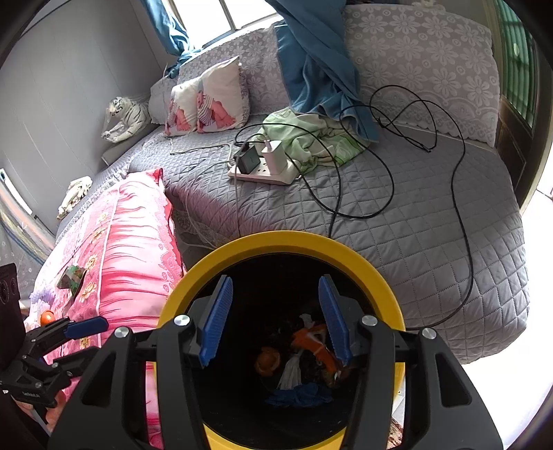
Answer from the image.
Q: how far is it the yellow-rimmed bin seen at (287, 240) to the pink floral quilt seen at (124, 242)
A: 335 millimetres.
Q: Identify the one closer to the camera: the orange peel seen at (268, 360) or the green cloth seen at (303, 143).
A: The orange peel.
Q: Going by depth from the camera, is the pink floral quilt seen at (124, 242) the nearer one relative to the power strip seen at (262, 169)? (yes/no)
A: Yes.
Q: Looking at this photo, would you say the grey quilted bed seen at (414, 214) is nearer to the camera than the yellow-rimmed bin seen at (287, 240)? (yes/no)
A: No.
